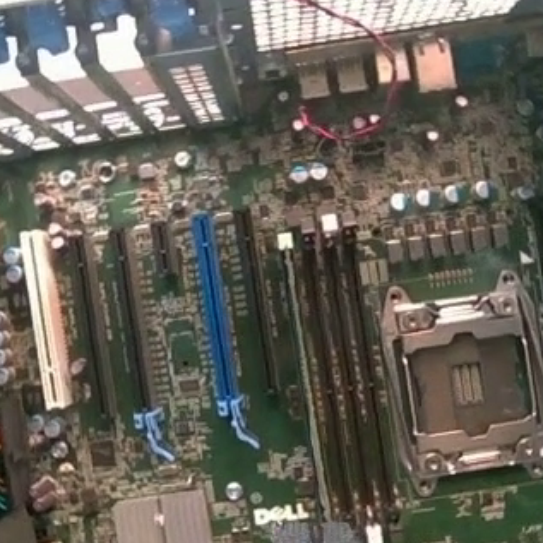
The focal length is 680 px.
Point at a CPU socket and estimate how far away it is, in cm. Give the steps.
Pixel: (477, 411)
Endpoints: (458, 298), (482, 469)
Size in the image = sqrt((482 - 458)**2 + (469 - 298)**2) = 173 px
Physical size ~ 8.4 cm
Depth = focal length * physical size / size in the image = 680 * 8.4 / 173 = 33.0 cm
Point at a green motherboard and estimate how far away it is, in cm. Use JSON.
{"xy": [256, 271], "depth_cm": 32.5}
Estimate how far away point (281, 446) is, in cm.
33.3
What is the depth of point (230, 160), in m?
0.34
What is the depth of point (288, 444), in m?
0.33
